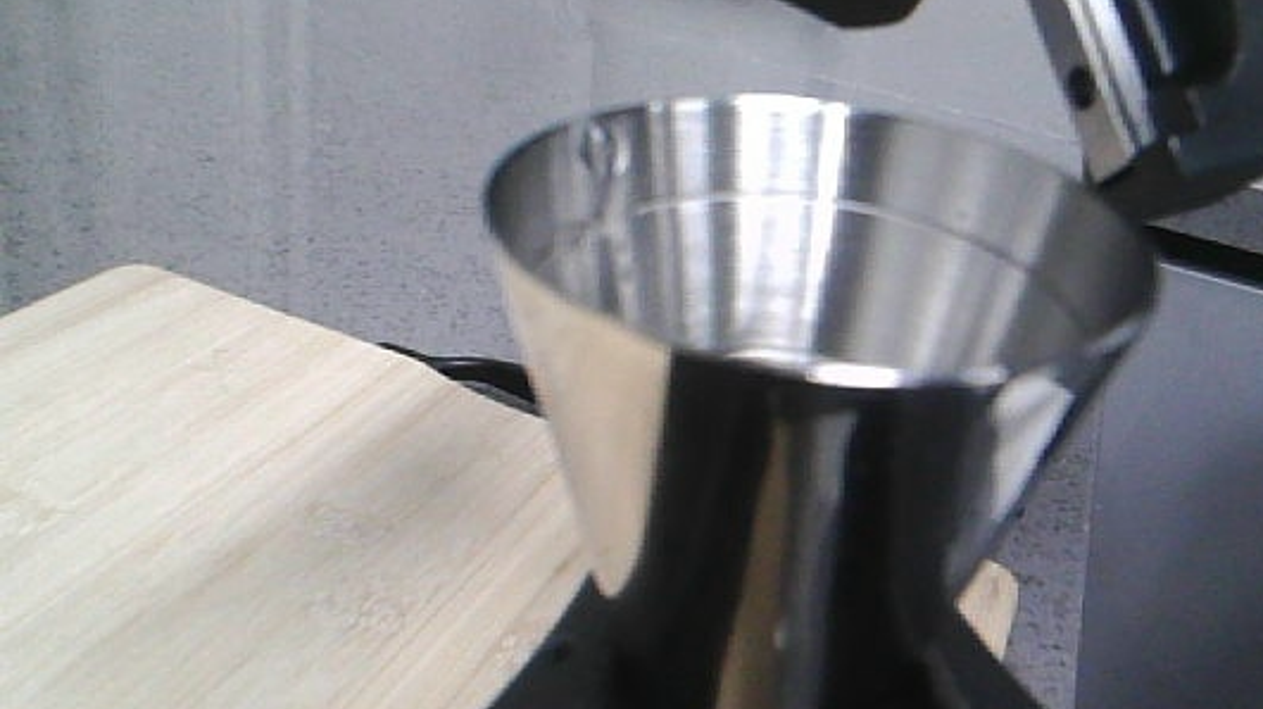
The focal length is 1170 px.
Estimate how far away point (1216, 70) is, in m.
0.11
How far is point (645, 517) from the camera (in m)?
0.07
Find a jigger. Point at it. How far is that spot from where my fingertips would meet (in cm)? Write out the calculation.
Where the fingertips would meet: pixel (758, 651), depth: about 11.6 cm
Jigger: pixel (817, 329), depth: about 10.2 cm
Ahead = object depth - fingertip depth = 10.2 - 11.6 = -1.4 cm
Right of the fingertips: about 0.5 cm
Down from the fingertips: about -3.2 cm
Straight-line distance = sqrt(ahead^2 + right^2 + down^2) = sqrt((-1.4)^2 + 0.5^2 + (-3.2)^2) = 3.5 cm
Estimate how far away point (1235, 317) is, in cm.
64.6
